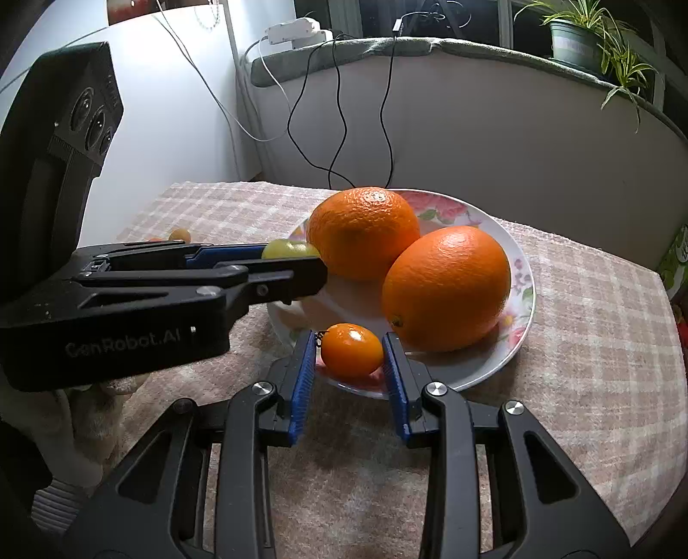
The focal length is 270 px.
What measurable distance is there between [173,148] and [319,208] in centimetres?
48.1

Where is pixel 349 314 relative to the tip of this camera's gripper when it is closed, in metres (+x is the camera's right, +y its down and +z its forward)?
(0.001, -0.008, 0.044)

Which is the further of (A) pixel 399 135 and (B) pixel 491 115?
(A) pixel 399 135

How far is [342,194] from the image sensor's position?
0.519 ft

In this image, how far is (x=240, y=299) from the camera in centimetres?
8.4

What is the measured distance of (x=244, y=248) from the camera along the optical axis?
14.0cm

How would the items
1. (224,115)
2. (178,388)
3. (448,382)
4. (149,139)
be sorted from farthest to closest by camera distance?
(224,115)
(149,139)
(178,388)
(448,382)

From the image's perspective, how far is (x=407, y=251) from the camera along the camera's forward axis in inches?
5.33

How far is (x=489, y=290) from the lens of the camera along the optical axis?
0.359ft

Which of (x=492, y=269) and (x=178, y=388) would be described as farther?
(x=178, y=388)

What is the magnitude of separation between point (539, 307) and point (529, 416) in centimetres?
14.0

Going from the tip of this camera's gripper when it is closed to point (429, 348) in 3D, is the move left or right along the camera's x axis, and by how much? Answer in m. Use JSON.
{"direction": "right", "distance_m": 0.040}

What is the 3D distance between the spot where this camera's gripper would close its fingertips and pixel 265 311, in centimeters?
9.0

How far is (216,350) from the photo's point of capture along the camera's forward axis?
2.37 inches

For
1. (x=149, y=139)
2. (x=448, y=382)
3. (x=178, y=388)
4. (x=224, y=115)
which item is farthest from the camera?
(x=224, y=115)

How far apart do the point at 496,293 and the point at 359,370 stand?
0.073m

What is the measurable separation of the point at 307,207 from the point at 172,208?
0.791ft

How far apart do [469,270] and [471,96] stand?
0.439m

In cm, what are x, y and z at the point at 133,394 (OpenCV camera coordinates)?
(-16.8, 9.7, 14.2)

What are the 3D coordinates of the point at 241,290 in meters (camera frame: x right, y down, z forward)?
(-0.036, 0.006, 0.086)

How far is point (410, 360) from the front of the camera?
0.094 metres

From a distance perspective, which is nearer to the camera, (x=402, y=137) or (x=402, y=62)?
(x=402, y=62)

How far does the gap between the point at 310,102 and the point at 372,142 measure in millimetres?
163

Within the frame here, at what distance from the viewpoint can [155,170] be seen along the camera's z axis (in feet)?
1.305

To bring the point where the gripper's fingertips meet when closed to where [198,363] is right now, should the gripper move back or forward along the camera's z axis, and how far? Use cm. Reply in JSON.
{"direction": "forward", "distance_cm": 3.6}

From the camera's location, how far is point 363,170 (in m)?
0.564

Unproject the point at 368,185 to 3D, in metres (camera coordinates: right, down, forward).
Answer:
(0.052, -0.202, 0.591)
